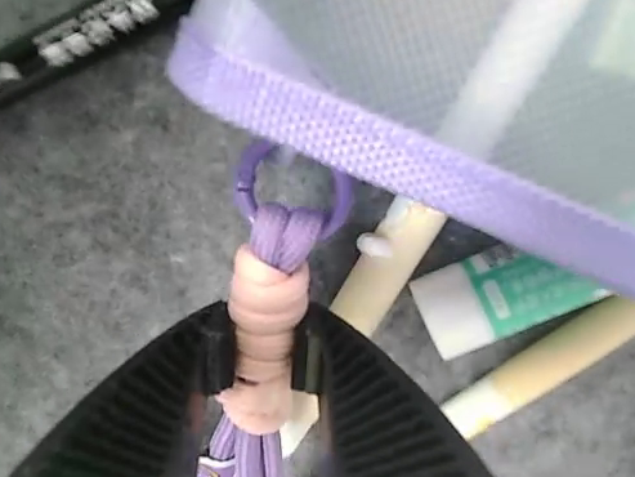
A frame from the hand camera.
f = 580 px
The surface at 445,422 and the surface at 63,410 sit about 0.108 m from each other.
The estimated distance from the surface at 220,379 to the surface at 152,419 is 0.022 m.
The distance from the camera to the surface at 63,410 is 0.156 m.
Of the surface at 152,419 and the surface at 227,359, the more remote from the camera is the surface at 227,359.
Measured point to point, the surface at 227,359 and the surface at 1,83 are 0.071 m apart.
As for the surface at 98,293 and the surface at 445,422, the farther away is the surface at 98,293.
